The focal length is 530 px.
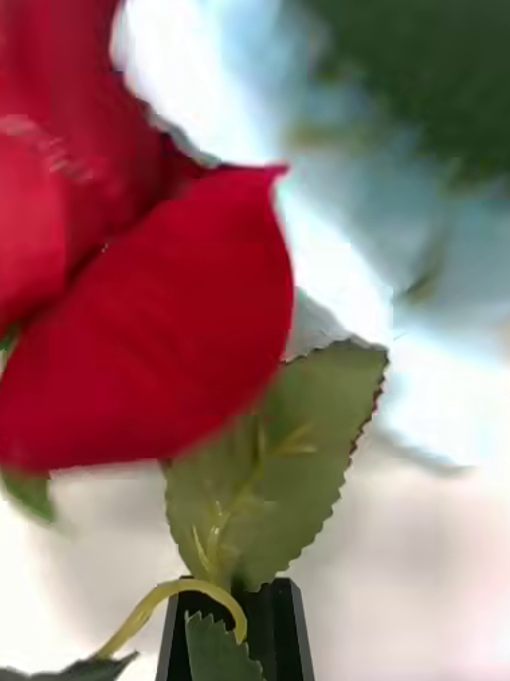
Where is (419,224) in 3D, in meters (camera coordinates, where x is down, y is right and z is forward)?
(-0.028, 0.040, 0.128)

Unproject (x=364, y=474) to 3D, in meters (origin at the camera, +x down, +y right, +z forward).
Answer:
(0.033, 0.027, 0.132)

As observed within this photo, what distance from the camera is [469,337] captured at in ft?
0.433

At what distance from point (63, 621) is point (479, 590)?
0.342 feet

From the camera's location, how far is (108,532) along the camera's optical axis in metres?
0.130

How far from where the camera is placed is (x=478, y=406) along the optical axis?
133mm

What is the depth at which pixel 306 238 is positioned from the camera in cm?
8.5

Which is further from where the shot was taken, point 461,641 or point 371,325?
point 461,641

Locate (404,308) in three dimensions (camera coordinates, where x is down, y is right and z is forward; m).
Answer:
(-0.008, 0.036, 0.129)

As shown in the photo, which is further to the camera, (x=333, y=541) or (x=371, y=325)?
(x=333, y=541)

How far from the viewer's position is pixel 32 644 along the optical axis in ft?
0.425

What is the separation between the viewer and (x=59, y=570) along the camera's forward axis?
0.424 feet

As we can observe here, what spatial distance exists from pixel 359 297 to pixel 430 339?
5.0cm

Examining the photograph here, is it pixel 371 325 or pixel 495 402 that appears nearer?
pixel 371 325

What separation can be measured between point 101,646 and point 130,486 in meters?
0.041

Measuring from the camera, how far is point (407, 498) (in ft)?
0.436

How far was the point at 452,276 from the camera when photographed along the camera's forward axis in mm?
129

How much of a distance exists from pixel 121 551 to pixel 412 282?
0.097 m

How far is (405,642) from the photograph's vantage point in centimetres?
13.4

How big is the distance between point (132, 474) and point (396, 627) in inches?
3.02

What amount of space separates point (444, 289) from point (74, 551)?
0.367ft
